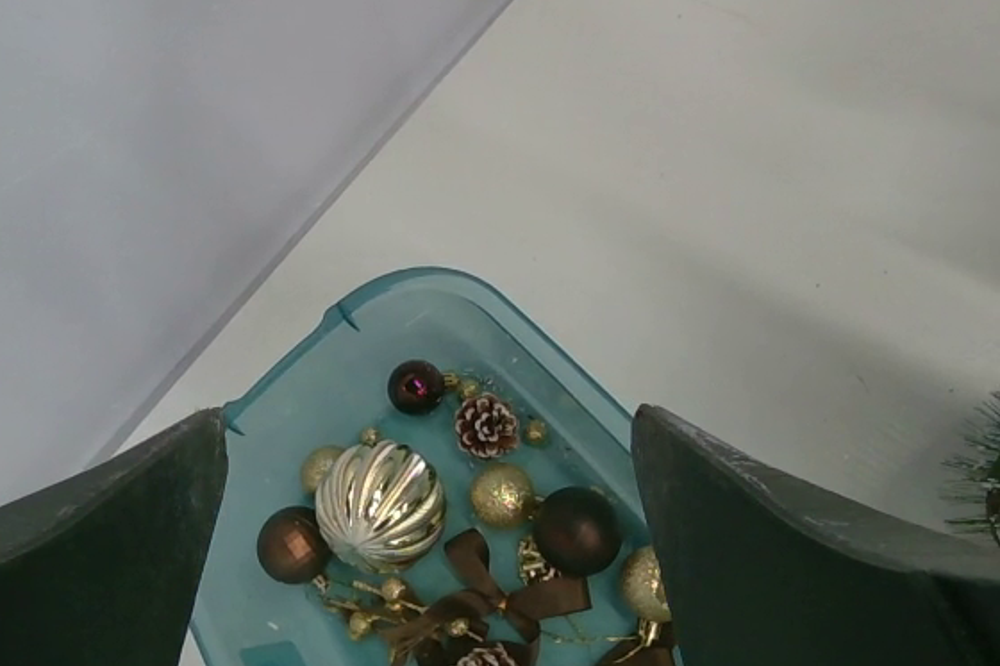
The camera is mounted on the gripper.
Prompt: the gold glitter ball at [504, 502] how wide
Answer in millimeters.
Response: Maybe 37 mm.

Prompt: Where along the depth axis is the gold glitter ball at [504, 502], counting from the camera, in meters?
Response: Estimated at 0.395 m.

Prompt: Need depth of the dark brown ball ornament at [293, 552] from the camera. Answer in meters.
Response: It's about 0.422 m away.

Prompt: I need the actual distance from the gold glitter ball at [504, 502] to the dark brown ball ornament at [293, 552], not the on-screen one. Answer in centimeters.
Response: Close to 13.3 cm.

